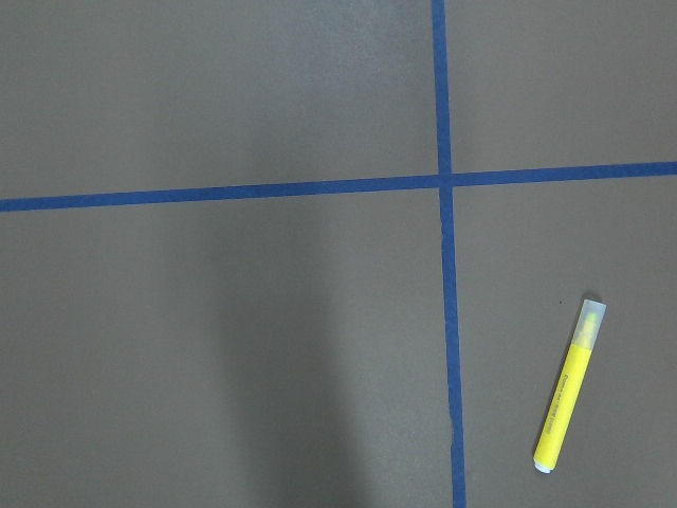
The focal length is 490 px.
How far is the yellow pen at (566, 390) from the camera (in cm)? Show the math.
Real span ≈ 13.3 cm
Edges: (541, 471), (595, 300)
Span in the image = √((595 − 541)² + (471 − 300)²) = 179 px
Distance = focal length × real span ÷ span in the image = 490 × 13.3 ÷ 179 = 36.4 cm
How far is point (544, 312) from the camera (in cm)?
37.3
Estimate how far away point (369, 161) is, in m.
0.38
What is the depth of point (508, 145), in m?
0.37
